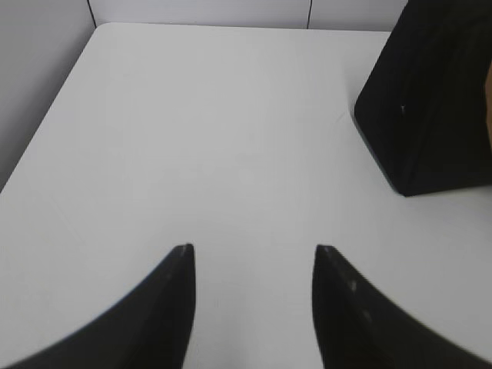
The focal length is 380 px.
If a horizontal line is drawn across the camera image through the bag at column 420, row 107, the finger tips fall below it.
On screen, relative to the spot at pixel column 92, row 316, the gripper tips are higher.
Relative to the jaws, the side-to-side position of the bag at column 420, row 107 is 17cm to the right.
